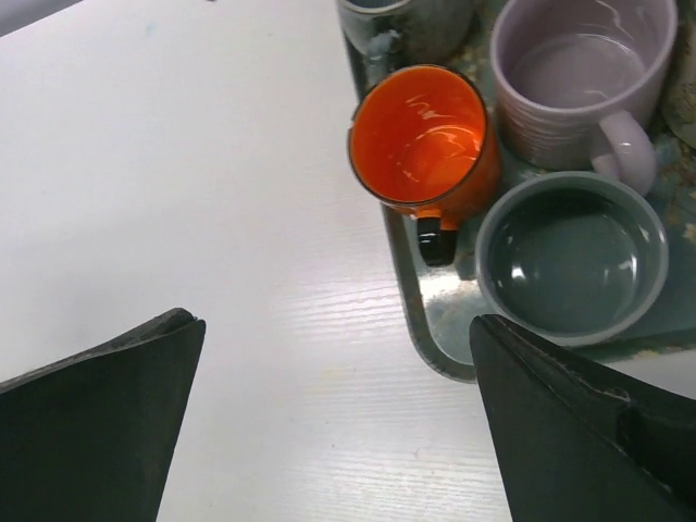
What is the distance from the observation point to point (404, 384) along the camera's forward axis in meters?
0.35

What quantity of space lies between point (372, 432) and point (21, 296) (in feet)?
1.44

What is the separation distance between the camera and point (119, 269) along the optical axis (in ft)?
1.57

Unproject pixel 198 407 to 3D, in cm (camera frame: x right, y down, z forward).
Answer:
(-13.5, 13.2, 42.0)

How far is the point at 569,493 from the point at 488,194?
247 millimetres

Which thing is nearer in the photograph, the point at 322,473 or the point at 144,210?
the point at 322,473

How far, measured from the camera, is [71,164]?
52.7 cm

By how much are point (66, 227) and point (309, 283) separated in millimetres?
312

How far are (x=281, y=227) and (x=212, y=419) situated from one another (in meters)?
0.18

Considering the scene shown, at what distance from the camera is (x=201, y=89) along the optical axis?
1.538 feet

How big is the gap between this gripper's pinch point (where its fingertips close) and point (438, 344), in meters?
0.21

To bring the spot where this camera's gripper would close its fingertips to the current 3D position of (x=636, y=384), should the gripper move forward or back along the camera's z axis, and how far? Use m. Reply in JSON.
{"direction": "back", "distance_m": 0.063}

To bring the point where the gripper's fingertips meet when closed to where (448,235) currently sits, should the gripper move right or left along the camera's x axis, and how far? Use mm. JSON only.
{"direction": "right", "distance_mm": 68}

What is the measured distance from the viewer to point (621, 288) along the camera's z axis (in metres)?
0.30

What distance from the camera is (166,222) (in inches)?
18.19

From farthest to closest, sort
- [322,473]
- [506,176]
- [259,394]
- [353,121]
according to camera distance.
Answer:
1. [259,394]
2. [322,473]
3. [506,176]
4. [353,121]

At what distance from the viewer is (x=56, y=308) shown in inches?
19.93

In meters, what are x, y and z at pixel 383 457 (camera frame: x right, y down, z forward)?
(0.026, 0.147, 0.352)

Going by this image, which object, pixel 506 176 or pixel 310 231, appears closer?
pixel 506 176

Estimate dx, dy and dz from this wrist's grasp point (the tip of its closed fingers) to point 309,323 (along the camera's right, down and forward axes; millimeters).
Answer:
(-28, 34, 240)

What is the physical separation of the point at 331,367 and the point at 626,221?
0.23m

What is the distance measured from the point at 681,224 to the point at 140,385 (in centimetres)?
32.5

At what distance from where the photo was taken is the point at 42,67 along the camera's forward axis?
1.874ft

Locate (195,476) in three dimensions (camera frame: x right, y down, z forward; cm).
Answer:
(-13.5, 19.1, 41.1)

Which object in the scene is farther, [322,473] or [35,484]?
[322,473]

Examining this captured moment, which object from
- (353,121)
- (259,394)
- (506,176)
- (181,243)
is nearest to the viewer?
(353,121)

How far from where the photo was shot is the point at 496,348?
0.12m
